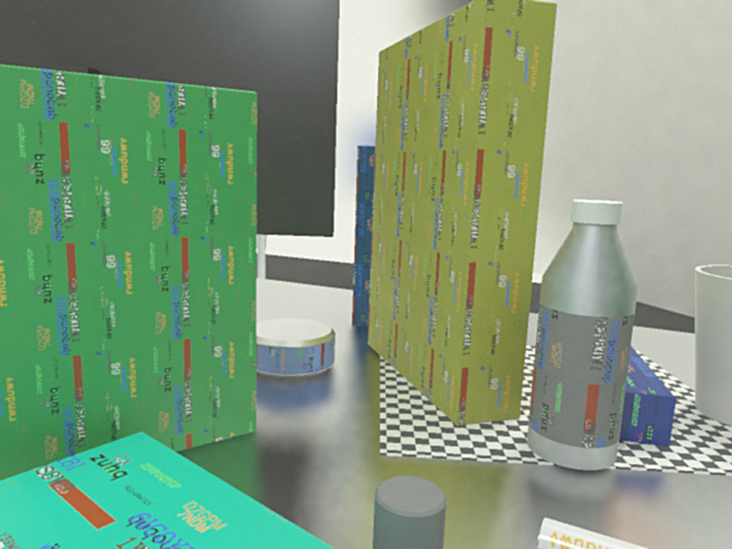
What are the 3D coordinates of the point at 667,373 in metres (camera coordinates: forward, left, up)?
(0.565, -0.288, -0.094)

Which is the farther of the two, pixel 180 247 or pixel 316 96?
pixel 316 96

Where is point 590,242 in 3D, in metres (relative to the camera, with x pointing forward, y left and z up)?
(0.360, -0.138, 0.020)

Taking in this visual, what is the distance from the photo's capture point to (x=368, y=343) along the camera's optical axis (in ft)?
2.00

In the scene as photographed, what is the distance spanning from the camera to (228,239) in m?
0.37

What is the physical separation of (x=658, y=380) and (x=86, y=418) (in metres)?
0.39

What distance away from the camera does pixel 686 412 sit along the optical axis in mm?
472

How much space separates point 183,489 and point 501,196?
0.896 ft

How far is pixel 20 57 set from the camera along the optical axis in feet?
1.96

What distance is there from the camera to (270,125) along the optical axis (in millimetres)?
604

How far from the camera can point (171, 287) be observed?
0.35 m

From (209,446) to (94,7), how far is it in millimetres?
476

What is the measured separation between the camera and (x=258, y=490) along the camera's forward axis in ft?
1.09

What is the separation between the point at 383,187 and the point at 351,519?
1.075 ft

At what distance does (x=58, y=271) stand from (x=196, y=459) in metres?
0.14

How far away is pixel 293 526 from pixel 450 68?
0.32 m

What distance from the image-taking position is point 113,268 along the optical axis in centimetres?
32.9

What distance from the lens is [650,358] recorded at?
0.61 m

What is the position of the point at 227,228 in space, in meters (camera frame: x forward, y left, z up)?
(0.368, 0.090, 0.030)
